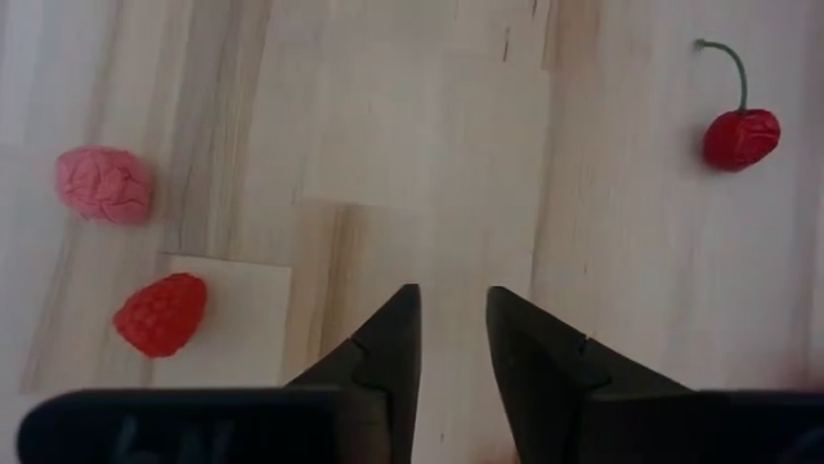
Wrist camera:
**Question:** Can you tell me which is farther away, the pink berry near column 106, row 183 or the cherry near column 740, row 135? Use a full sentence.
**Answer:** Of the pair the pink berry near column 106, row 183 and the cherry near column 740, row 135, the one farther out is the cherry.

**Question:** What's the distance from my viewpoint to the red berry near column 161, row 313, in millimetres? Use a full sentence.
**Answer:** The red berry near column 161, row 313 appears at a camera distance of 128 mm.

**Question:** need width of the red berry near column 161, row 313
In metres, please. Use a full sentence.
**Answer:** The red berry near column 161, row 313 measures 0.028 m across.

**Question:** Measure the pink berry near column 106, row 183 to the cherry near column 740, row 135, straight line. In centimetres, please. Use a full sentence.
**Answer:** The Euclidean distance from the pink berry near column 106, row 183 to the cherry near column 740, row 135 measures 23.2 cm.

